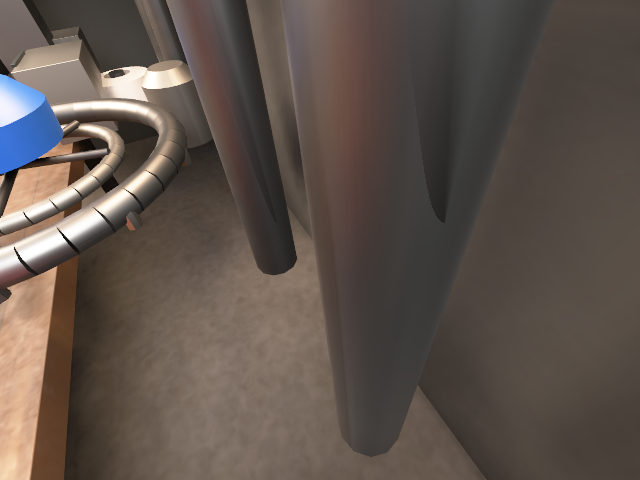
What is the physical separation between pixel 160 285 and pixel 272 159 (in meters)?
1.383

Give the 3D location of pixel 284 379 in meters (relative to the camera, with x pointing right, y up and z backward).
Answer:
(-0.141, -0.554, -1.260)

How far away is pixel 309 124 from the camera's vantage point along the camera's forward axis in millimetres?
133

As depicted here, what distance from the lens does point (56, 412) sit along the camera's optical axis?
1.969 ft

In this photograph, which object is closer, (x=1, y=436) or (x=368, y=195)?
(x=368, y=195)

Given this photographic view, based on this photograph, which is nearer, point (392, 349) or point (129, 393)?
point (392, 349)

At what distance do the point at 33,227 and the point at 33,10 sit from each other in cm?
132.1

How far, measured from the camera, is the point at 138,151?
2729mm

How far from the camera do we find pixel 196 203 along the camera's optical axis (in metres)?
2.133

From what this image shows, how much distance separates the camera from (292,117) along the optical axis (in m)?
1.322

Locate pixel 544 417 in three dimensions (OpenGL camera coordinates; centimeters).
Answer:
(46.1, -36.5, -65.2)

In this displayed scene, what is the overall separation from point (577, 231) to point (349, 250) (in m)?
0.451

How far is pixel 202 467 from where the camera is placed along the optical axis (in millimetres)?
1074

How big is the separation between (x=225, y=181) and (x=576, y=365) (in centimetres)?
217.5

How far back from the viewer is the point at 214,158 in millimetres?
2539

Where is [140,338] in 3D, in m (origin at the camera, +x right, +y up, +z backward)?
(-0.816, -0.448, -1.443)

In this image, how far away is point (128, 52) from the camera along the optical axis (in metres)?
2.468

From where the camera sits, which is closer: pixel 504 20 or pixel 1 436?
pixel 504 20

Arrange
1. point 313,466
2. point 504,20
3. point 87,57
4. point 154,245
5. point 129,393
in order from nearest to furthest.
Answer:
1. point 504,20
2. point 313,466
3. point 129,393
4. point 87,57
5. point 154,245

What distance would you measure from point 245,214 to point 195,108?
73.8 cm

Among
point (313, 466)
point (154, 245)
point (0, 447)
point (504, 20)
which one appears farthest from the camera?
point (154, 245)

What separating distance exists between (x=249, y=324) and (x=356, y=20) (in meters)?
1.466

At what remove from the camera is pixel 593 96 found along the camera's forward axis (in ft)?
1.223
